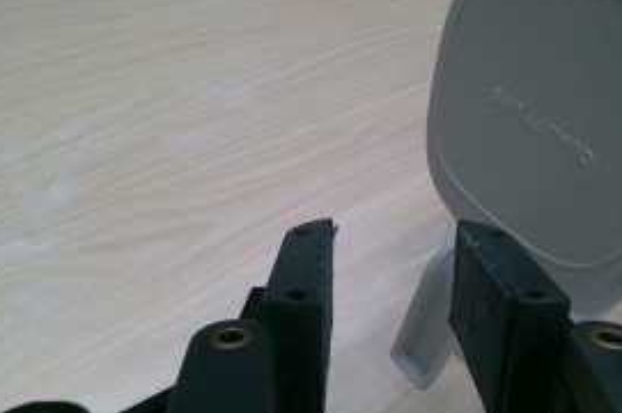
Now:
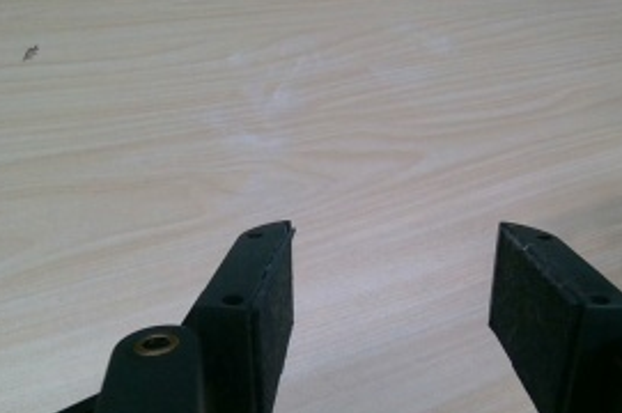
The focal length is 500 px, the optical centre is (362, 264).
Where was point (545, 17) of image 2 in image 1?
[351, 45]
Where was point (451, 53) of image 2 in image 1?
[249, 104]
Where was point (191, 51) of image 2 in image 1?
out of view
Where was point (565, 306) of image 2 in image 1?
on the gripper
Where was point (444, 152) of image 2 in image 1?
[236, 216]
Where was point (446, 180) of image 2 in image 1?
[237, 247]
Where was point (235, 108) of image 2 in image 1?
[4, 213]
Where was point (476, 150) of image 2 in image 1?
[271, 207]
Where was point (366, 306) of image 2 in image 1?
hidden
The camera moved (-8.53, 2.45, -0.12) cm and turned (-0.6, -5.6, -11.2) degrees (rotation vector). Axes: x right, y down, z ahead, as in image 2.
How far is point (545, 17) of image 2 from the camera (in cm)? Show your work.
In image 1: (351, 45)
Lens distortion: small
Corrected for the turn = (351, 45) rotated by (0.6, 5.6, 11.2) degrees = (444, 44)
Parallax in x = 444 - 545 = -101 px
Pixels from centre = 444 - 362 = 82 px
Depth = (focal length * move right - pixels from centre * move ahead) / parallax = (500 * (-8.53) - 82 * (-0.12)) / (-101) = (-4265 - (-9.84)) / (-101) = -4255.16 / (-101) = 42.1 cm
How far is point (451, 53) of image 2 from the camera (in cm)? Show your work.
In image 1: (249, 104)
Lens distortion: small
Corrected for the turn = (249, 104) rotated by (0.6, 5.6, 11.2) degrees = (332, 87)
Parallax in x = 332 - 451 = -119 px
Pixels from centre = 332 - 362 = -30 px
Depth = (focal length * move right - pixels from centre * move ahead) / parallax = (500 * (-8.53) - (-30) * (-0.12)) / (-119) = (-4265 - 3.6) / (-119) = -4268.6 / (-119) = 35.9 cm
